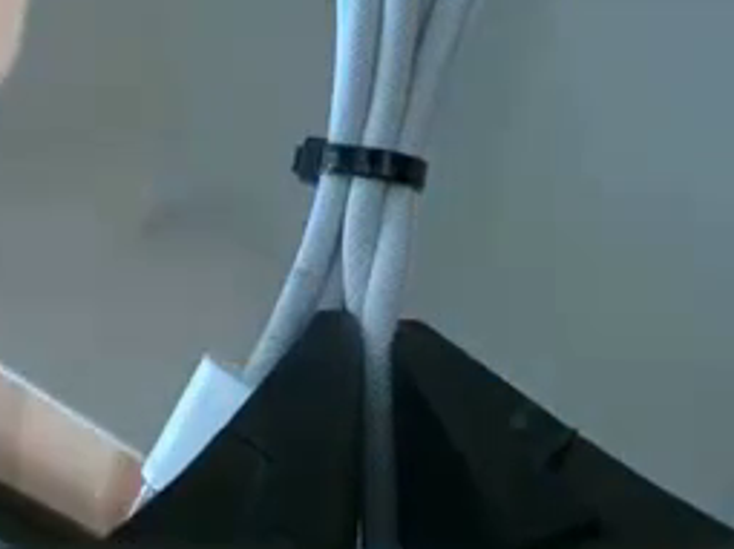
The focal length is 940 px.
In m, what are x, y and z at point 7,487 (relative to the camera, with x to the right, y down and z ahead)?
(-0.115, 0.068, 0.295)

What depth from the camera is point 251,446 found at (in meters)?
0.074

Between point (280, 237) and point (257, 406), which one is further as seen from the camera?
point (280, 237)

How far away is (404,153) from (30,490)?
239mm

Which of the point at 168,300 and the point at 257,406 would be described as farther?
the point at 168,300

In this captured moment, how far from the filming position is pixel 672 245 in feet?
0.672

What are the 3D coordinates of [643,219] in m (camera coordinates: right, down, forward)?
(0.059, -0.012, 0.206)

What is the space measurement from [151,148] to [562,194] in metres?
0.111

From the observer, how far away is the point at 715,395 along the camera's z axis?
0.208m

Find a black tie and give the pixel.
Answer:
[361, 165]

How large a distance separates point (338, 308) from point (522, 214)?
120mm

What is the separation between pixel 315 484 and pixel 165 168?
0.193m

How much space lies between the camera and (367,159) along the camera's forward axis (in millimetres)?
95

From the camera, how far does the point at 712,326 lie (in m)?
0.205

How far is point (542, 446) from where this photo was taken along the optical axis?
0.076m

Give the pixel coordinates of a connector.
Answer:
[194, 432]

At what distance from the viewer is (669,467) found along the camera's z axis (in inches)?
8.47

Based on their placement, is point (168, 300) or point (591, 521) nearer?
point (591, 521)

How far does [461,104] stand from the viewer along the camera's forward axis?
0.215 m
